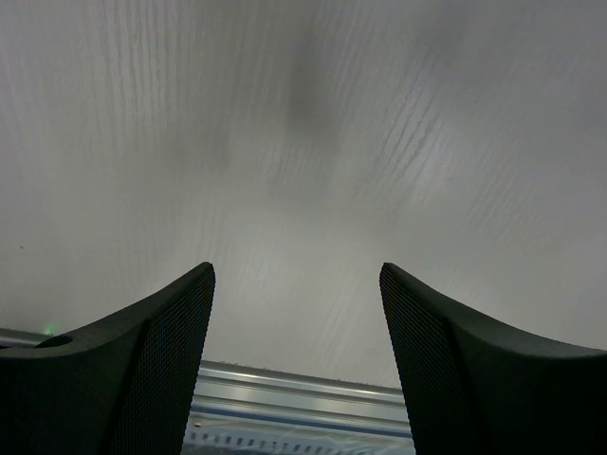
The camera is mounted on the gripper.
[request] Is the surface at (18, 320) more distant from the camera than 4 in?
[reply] Yes.
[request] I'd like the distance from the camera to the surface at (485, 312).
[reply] Approx. 9.5 in.
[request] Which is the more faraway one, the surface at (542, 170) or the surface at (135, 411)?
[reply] The surface at (542, 170).
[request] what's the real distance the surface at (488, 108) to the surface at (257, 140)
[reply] Approx. 4.1 in.
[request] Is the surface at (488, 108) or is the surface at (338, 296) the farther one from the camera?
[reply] The surface at (338, 296).
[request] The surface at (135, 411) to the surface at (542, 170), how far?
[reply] Approx. 7.7 in.
